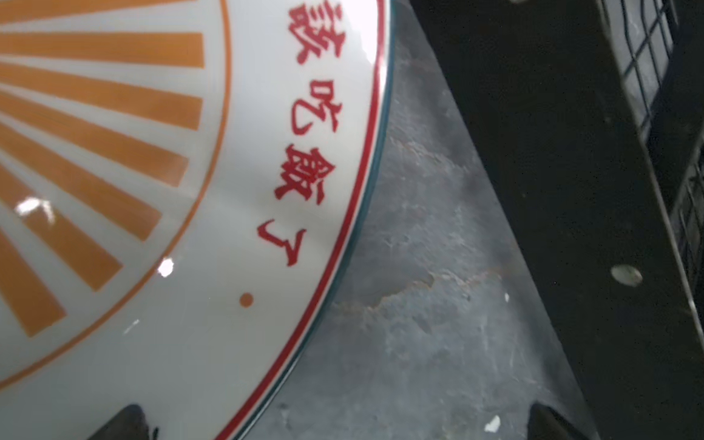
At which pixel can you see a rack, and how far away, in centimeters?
[548, 137], 13 centimeters
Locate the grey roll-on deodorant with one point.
No grey roll-on deodorant in view.
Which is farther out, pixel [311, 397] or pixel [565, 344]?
pixel [565, 344]
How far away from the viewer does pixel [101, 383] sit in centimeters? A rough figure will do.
9
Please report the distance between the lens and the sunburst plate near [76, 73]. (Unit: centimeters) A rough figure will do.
9
